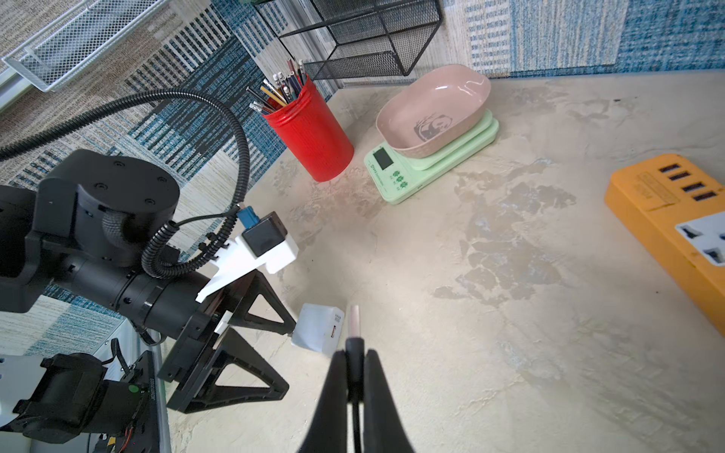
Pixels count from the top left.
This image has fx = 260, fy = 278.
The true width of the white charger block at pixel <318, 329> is 2.4 inches.
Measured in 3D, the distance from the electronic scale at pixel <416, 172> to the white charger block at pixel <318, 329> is 9.5 inches.
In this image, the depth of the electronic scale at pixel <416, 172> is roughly 14.7 inches.
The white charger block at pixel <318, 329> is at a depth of 12.4 inches.
